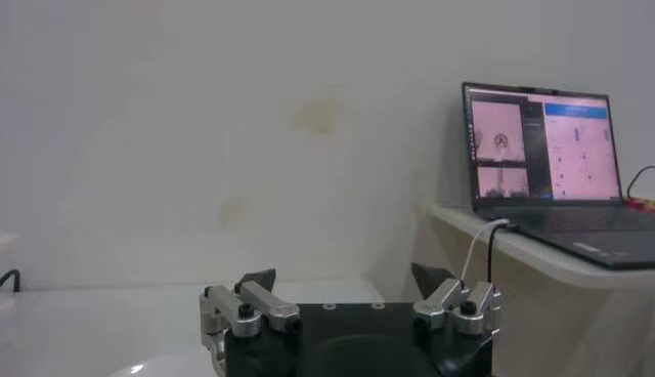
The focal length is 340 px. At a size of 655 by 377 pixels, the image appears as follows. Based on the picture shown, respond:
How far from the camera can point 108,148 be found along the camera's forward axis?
0.57 metres

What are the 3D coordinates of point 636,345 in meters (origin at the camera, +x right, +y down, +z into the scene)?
(0.668, 0.329, 0.731)

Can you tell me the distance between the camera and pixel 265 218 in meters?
0.65

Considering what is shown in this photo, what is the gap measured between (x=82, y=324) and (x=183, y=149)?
309 mm

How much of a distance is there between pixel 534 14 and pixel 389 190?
0.48 m

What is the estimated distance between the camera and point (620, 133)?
0.80 m

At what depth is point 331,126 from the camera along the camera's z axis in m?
0.64

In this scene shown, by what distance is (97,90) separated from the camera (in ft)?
1.82

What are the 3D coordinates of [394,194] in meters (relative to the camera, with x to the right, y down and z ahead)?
(0.132, -0.001, 0.693)

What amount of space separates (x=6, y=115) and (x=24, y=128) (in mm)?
29

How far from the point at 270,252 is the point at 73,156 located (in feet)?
1.23

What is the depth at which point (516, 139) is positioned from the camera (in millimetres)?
662

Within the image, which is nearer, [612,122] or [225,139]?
[225,139]

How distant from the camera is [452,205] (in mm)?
724

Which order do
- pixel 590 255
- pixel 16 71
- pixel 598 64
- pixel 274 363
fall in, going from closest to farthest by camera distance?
pixel 274 363, pixel 590 255, pixel 16 71, pixel 598 64

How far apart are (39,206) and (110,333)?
266 millimetres

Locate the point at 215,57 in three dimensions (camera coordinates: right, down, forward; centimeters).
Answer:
(-20.0, -23.7, 58.3)

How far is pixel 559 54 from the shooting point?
2.385ft

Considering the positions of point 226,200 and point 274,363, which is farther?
point 226,200

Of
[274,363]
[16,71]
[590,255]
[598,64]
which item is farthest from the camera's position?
[598,64]

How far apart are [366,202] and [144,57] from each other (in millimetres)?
473

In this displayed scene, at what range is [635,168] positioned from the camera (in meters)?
0.82
